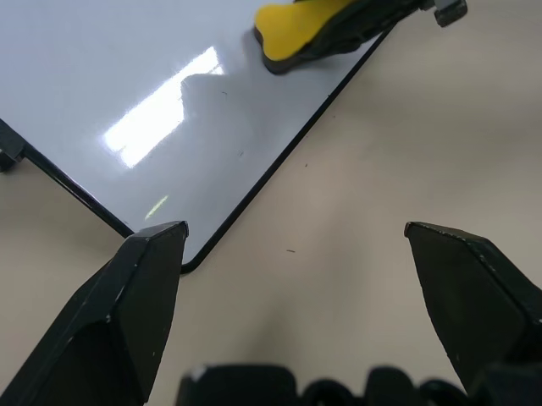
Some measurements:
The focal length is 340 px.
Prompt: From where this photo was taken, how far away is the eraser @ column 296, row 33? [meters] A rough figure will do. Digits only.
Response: 0.18

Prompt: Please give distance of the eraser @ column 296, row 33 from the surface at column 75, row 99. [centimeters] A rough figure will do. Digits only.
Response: 12

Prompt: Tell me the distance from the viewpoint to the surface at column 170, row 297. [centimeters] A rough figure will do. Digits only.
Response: 9

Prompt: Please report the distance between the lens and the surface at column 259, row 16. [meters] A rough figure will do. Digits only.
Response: 0.19

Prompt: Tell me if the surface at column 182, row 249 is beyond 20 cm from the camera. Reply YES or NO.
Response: NO

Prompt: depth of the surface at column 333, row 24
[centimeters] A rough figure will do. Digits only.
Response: 17

